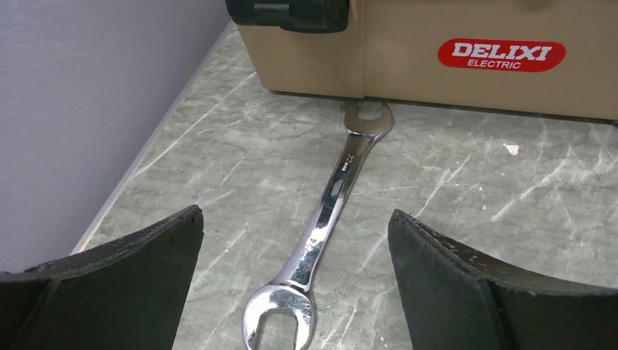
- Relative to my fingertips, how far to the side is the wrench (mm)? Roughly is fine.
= left by 10
